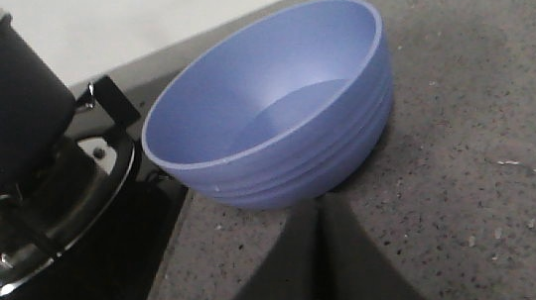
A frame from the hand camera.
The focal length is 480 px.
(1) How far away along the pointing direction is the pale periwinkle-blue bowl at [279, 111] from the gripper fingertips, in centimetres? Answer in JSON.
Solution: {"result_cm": 21.8}
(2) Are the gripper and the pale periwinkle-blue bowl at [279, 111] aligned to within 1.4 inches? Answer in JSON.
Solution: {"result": false}
